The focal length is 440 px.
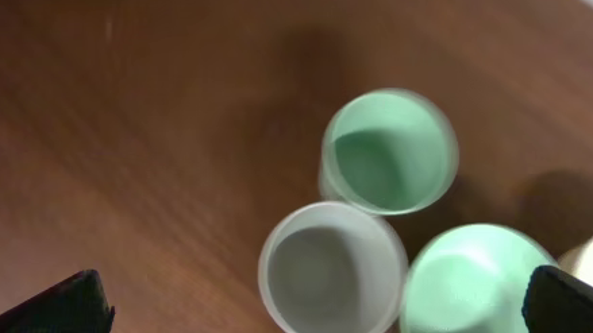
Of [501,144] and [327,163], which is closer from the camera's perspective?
[327,163]

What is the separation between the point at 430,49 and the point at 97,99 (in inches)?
10.82

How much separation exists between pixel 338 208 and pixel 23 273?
0.688ft

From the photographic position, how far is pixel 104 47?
341mm

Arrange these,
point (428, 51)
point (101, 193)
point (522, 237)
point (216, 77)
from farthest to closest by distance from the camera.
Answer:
point (428, 51) → point (216, 77) → point (101, 193) → point (522, 237)

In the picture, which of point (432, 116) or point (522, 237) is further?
point (522, 237)

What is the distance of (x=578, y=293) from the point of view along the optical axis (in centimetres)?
7.7

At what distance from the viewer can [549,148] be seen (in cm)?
36.6

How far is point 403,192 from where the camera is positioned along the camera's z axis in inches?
12.03

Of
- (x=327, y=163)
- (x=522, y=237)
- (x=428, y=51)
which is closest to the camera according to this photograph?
(x=327, y=163)

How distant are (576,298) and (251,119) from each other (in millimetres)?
283

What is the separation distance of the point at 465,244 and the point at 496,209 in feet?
0.176

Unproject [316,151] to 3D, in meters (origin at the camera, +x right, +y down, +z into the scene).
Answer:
(0.016, -0.012, 0.340)

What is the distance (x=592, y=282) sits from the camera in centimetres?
34.1

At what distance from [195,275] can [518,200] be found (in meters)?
0.257

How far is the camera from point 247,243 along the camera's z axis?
12.47 inches

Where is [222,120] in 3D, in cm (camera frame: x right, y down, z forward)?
(-5.6, -3.5, 33.8)

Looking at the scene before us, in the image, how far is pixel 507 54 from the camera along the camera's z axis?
38.5 cm

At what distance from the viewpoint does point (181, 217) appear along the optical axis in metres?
0.316

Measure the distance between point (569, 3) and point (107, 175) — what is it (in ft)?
1.472

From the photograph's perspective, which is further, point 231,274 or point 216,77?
point 216,77

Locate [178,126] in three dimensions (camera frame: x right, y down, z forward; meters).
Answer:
(-0.088, -0.031, 0.333)

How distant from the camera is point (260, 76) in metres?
0.350
